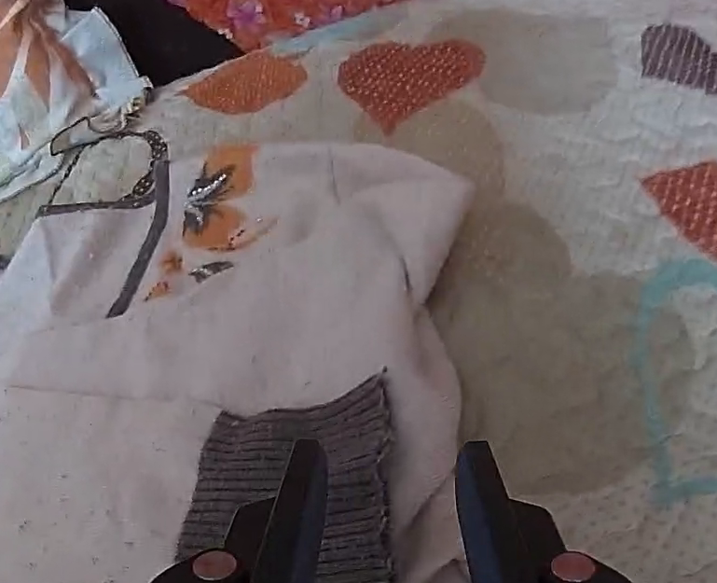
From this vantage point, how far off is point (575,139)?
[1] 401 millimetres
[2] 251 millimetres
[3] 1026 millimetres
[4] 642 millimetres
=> 2
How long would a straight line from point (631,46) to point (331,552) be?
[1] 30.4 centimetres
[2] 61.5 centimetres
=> 1
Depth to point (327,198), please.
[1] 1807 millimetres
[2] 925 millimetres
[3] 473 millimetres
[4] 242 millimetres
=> 4
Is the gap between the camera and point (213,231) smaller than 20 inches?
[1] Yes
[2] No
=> 1
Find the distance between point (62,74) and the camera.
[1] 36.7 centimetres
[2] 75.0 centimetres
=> 1
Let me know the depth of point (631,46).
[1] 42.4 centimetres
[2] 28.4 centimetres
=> 2
